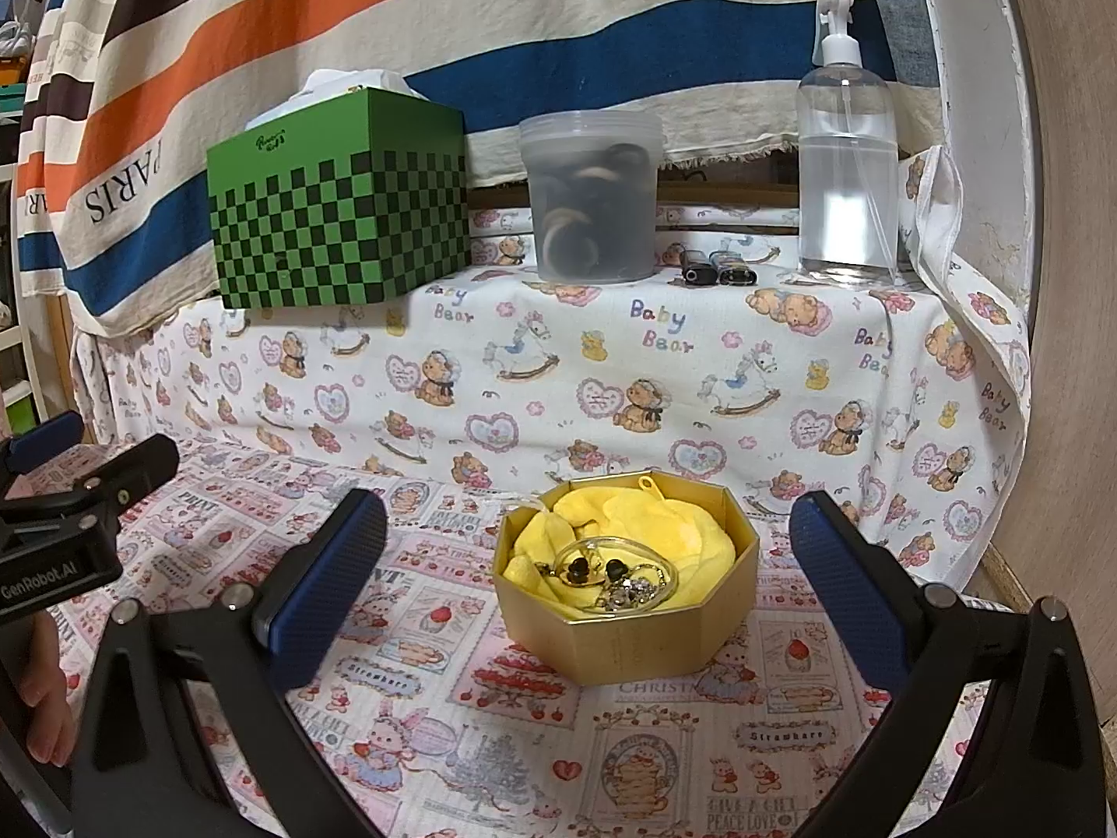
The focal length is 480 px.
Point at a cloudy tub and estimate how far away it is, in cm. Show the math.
Pixel: (593, 202)
Edge pixels: (530, 200), (656, 194)
Apparent size = √((656 − 530)² + (200 − 194)²) = 126 px
True size ≈ 7.8 cm
Depth = focal length × true size / apparent size = 480 × 7.8 / 126 = 29.7 cm
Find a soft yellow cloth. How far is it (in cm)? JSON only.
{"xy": [670, 529], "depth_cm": 23.8}
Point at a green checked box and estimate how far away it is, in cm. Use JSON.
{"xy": [337, 226], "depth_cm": 25.6}
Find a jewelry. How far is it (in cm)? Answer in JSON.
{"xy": [616, 581], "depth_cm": 21.3}
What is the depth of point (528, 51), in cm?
31.2
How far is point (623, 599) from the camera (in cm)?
19.9
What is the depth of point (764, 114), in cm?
28.2
